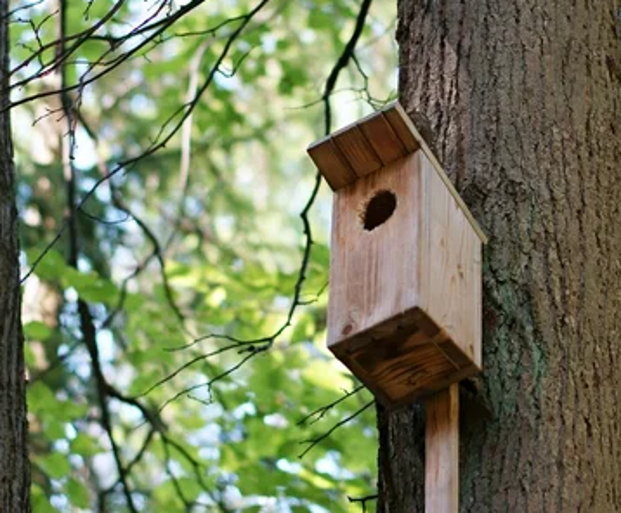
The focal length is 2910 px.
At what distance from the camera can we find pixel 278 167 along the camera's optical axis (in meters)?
23.1

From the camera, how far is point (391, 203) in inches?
183

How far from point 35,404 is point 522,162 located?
5.57 metres

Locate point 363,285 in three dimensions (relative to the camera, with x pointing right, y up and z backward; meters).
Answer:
(0.08, -0.04, -4.54)

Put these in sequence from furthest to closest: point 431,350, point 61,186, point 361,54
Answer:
point 361,54, point 61,186, point 431,350

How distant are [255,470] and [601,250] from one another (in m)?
5.61

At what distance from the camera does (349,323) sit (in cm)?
449

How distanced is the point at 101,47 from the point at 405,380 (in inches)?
295

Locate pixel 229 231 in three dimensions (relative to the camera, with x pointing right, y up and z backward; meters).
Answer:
(-0.56, 0.18, -20.34)

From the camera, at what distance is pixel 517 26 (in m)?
4.71

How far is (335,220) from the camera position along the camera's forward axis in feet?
15.7

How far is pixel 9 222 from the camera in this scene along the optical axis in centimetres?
643

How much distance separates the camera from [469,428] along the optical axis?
424 cm

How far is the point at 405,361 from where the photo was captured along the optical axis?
4.30 meters

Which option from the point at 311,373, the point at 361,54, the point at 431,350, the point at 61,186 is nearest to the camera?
the point at 431,350

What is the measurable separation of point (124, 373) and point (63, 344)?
517cm

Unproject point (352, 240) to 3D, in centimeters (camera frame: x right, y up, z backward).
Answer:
(7, 3, -468)

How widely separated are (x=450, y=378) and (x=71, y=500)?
5733 millimetres

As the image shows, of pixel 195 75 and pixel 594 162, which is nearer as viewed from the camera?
pixel 594 162

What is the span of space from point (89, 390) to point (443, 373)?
1173cm

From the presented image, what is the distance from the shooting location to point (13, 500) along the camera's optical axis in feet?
19.0

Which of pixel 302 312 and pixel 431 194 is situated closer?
pixel 431 194

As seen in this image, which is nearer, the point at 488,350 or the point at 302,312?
the point at 488,350
